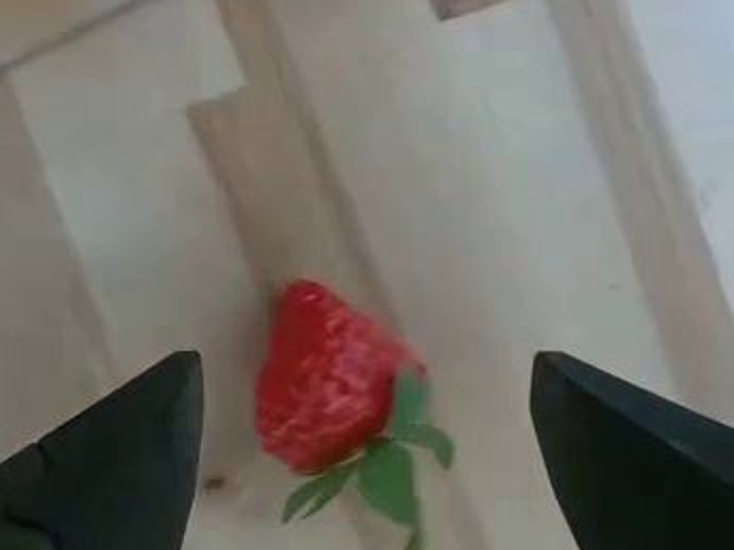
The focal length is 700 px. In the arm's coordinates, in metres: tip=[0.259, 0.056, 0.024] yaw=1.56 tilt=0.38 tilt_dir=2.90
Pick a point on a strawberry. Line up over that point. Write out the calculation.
Strawberry: pixel (328, 401)
Spot straight below the gripper: (376, 374)
Error right in the picture ~ -0.009 m
Error up in the picture ~ -0.004 m
Picture right, in the arm's axes = (cos(yaw), sin(yaw)) = (cos(1.56), sin(1.56)) = (0.011, 1.000)
Picture up, in the arm's axes = (-sin(yaw), cos(yaw)) = (-1.000, 0.011)
Move = error right * picture right + error up * picture up = -0.009 * (0.011, 1.000) + (-0.004) * (-1.000, 0.011) = (0.004, -0.009) m
Target = tip + move = (0.259, 0.056) + (0.004, -0.009) = (0.263, 0.047) m
Distance to move = sqrt(0.004**2 + (-0.009)**2) = 0.010 m
Lined up already (within 0.02 m)? 0.010 < 0.02, so yes
